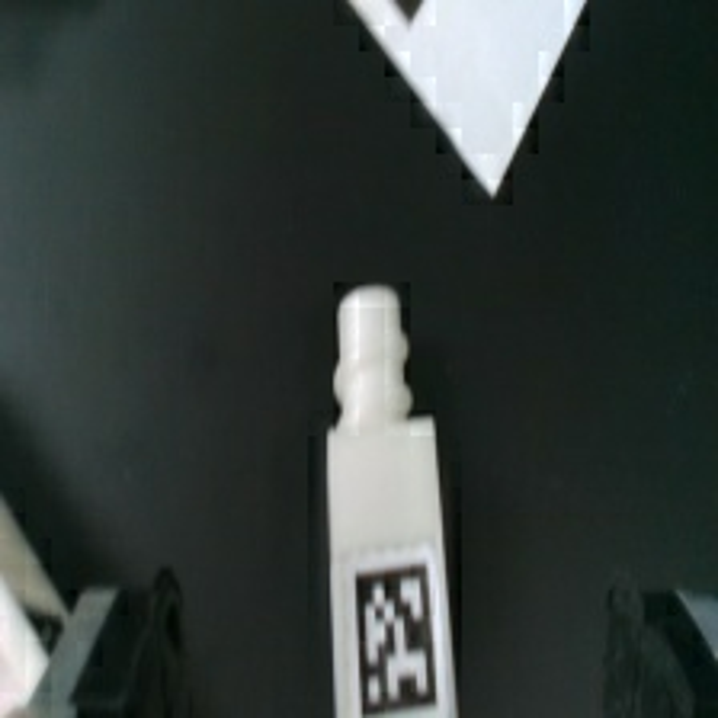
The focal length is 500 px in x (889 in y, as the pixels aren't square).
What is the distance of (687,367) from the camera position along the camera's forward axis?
182 millimetres

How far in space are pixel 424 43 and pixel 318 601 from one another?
0.13 m

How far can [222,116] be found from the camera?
0.19 metres

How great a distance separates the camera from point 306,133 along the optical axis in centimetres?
19.3

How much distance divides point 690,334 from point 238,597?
167mm

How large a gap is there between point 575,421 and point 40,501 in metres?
0.18

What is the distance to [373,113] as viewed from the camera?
0.645 feet

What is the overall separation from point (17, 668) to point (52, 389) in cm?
6.1

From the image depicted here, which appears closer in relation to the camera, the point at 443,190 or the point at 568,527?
the point at 568,527

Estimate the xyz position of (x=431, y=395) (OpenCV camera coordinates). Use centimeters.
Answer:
(2.3, 0.8, 17.4)

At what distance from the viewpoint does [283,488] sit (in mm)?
165

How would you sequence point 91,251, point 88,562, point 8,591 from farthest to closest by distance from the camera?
point 91,251, point 88,562, point 8,591

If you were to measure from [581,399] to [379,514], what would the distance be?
0.279ft

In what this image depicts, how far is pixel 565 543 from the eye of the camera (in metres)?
0.17

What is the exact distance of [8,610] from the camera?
122 mm

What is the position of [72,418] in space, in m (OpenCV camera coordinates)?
(-0.095, 0.012, 0.166)

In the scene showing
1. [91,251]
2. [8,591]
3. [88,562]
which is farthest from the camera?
[91,251]

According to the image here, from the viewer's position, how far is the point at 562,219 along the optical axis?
192 mm

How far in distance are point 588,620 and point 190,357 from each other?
0.14 meters

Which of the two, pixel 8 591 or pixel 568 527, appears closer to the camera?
pixel 8 591

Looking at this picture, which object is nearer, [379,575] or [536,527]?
[379,575]

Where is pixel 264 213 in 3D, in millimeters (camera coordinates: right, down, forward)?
(-36, -29, 185)

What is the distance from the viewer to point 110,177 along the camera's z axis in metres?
0.18
